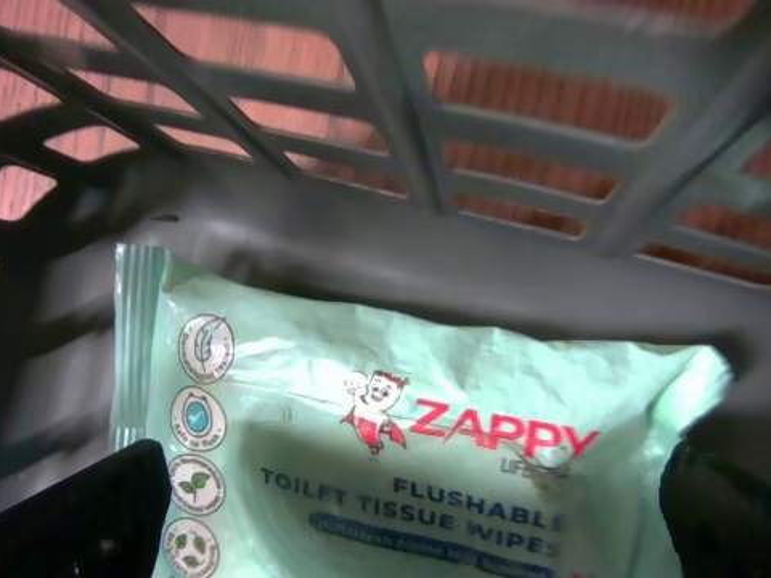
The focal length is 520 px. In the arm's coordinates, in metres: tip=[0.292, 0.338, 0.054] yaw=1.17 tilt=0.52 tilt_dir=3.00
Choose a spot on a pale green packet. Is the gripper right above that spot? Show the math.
Pale green packet: pixel (397, 447)
Going straight down, the gripper lands at: (406, 470)
Error right in the picture ≈ -0.001 m
Error up in the picture ≈ 0.005 m
Picture right, in the arm's axes = (cos(yaw), sin(yaw)) = (cos(1.17), sin(1.17)) = (0.390, 0.921)
Picture up, in the arm's axes = (-sin(yaw), cos(yaw)) = (-0.921, 0.390)
Move = error right · picture right + error up · picture up = -0.001 · (0.390, 0.921) + 0.005 · (-0.921, 0.390) = (-0.005, 0.001) m
Target = tip + move = (0.292, 0.338) + (-0.005, 0.001) = (0.287, 0.339) m
Distance to move = √((-0.005)² + 0.001²) = 0.005 m
Lined up (within 0.02 m)? 0.005 < 0.02, so yes
